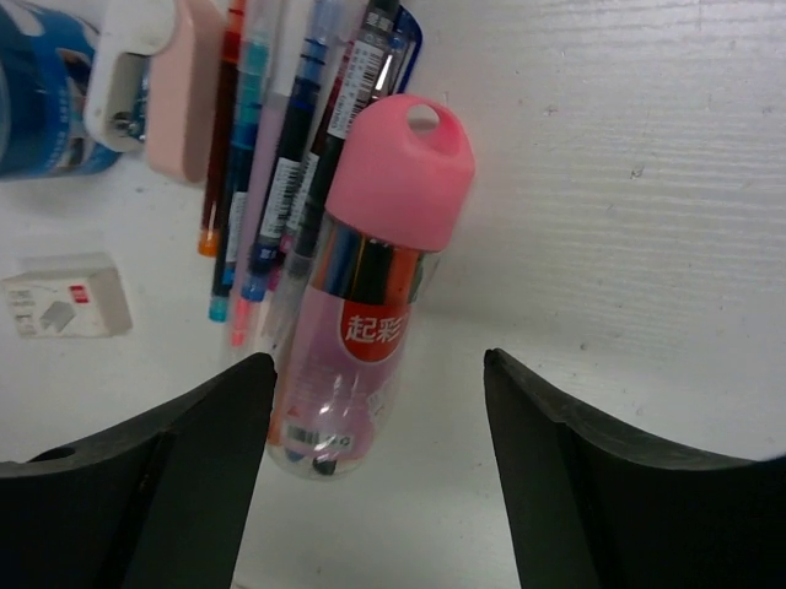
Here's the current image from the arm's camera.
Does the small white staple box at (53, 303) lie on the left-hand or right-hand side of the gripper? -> Left.
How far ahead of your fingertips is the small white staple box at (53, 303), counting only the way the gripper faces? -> 0.057 m.
